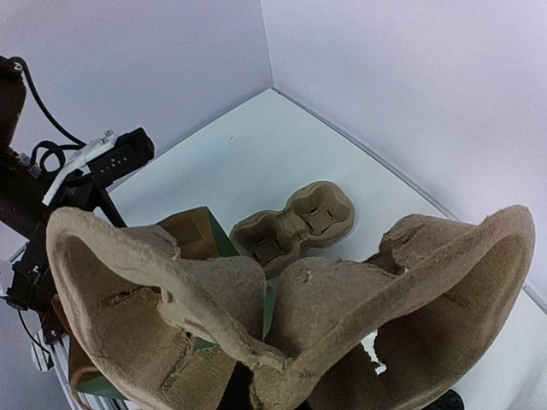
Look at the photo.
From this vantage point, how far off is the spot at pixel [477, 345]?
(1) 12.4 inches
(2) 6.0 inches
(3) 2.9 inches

(3)

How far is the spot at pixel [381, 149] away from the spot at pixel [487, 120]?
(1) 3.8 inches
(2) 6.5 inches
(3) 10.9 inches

(3)

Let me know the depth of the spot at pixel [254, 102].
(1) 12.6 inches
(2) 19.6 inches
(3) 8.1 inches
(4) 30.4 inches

(4)

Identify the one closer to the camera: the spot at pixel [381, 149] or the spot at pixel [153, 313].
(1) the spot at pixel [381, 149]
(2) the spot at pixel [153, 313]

(2)

